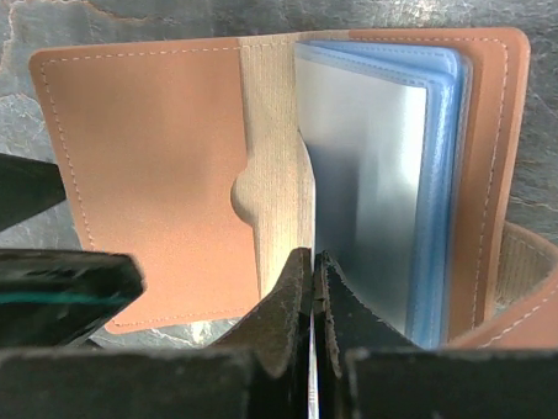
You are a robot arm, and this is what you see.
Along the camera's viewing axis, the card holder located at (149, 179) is 6.3in out.
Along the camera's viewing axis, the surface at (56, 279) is 4.5in out.
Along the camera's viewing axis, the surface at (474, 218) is 4.2in out.
